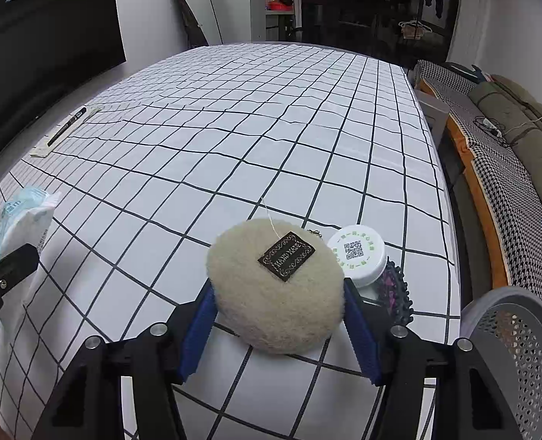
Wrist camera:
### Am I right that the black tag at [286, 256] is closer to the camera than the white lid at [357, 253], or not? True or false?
True.

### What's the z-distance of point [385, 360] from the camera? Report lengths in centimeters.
Around 6.0 centimeters.

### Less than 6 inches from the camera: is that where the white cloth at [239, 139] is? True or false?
False.

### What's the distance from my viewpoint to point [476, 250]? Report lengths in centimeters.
Around 73.6 centimeters.

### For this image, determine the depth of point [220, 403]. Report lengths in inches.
Around 3.8 inches.

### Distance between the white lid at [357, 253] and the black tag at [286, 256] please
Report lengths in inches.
Around 2.0 inches.

